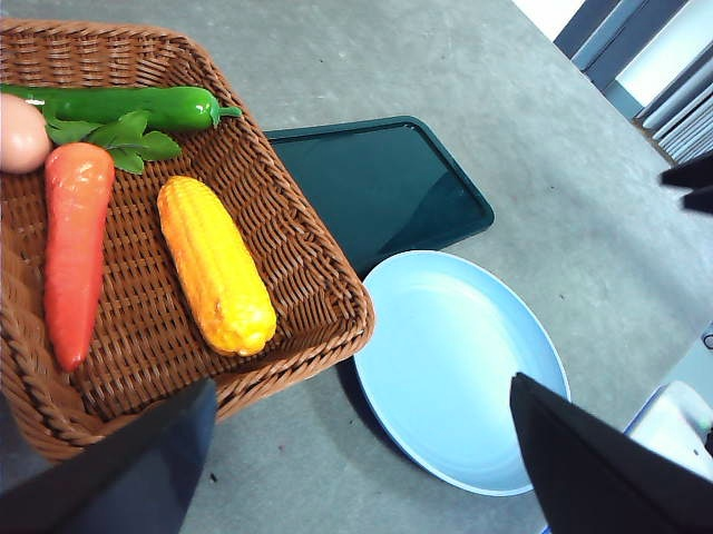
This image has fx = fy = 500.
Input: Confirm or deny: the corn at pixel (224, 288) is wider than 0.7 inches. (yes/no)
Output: Yes.
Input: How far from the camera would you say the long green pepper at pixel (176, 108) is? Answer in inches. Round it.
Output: Approximately 14 inches.
